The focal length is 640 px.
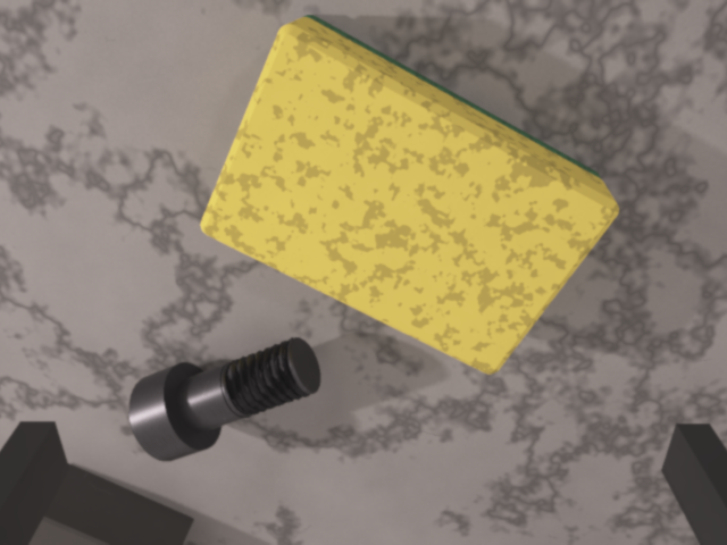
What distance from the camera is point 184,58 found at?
18.3 cm

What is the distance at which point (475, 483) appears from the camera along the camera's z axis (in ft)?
0.79

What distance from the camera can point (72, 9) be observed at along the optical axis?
0.18 metres

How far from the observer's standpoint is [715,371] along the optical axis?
20.7cm

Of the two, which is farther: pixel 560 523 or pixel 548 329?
pixel 560 523

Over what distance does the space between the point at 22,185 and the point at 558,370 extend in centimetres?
18.6

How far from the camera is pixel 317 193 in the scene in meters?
0.17

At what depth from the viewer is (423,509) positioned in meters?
0.25

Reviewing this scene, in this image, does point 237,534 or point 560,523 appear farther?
point 237,534

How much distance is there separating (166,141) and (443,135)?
0.291 ft

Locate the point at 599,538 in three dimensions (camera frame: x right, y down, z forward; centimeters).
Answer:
(9.2, 10.4, 24.7)

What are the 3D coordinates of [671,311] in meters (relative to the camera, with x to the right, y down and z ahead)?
(0.097, 0.012, 0.199)

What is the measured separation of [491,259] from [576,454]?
10.2 cm

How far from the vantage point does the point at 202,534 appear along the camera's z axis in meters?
0.27

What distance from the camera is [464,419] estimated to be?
9.00 inches

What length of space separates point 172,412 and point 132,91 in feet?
0.33

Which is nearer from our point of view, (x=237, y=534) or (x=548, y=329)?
(x=548, y=329)
